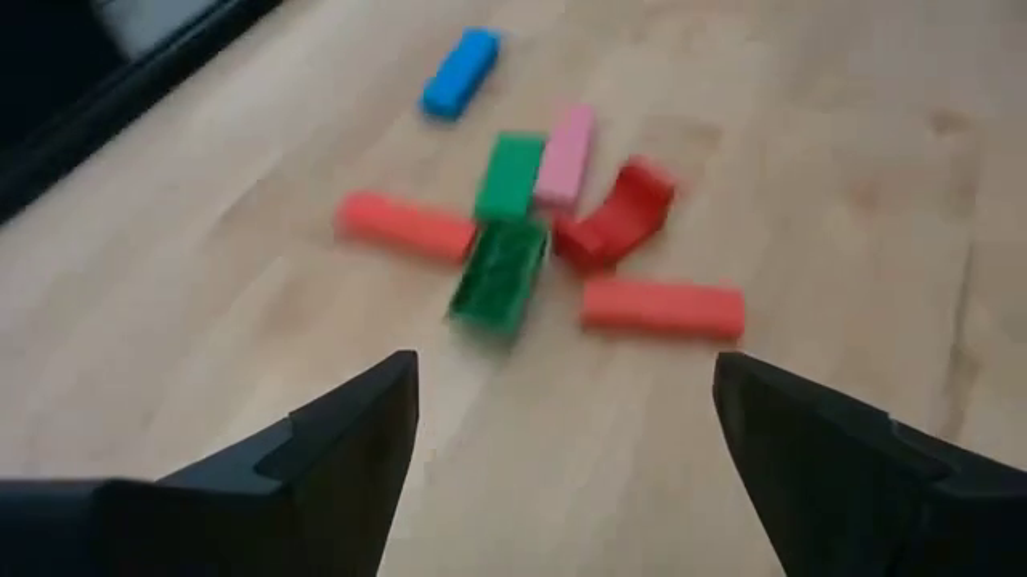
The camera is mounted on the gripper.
Would the red block at <379, 218> have to shift right in the image to move horizontally toward the long pink block at <565, 157>?
1) no
2) yes
2)

Is the list [the long pink block at <565, 157>, the red block at <379, 218>] already sorted by image x from largest to smallest, with x growing rightward?
1) yes
2) no
1)

